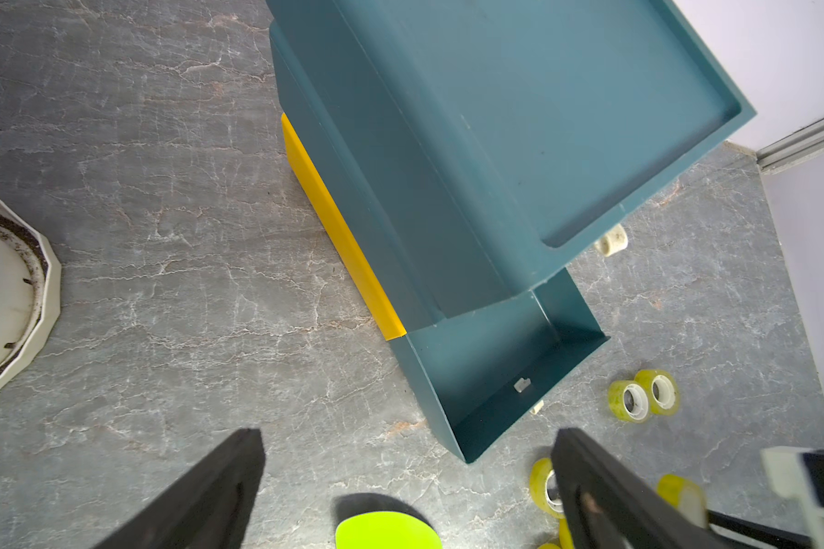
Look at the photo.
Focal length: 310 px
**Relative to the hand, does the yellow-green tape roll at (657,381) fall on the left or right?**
Right.

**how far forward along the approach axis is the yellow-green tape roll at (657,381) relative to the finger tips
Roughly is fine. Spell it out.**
Twenty-two centimetres.

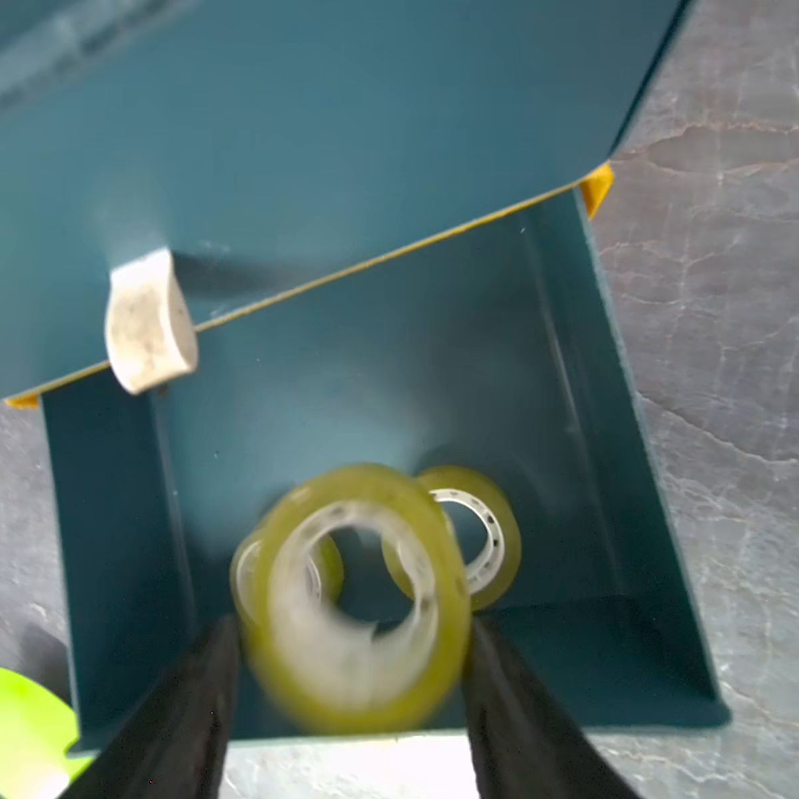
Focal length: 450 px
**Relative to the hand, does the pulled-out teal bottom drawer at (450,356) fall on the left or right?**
Right.

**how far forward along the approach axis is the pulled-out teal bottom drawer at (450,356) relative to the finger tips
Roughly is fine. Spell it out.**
Ten centimetres.

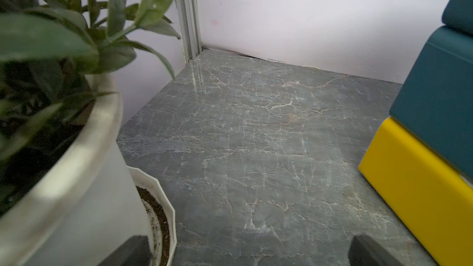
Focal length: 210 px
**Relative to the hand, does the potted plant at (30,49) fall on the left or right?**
Left.

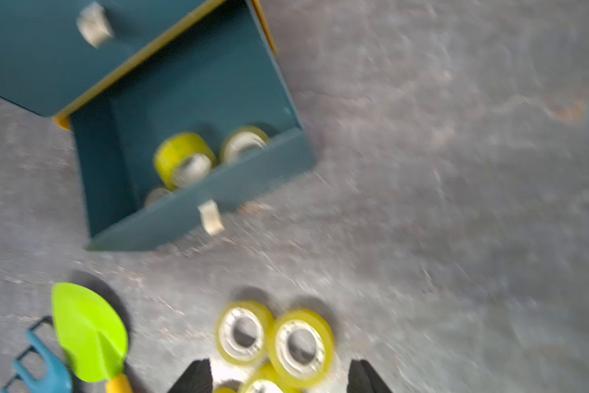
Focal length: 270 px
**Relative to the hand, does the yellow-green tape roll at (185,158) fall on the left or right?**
Left.

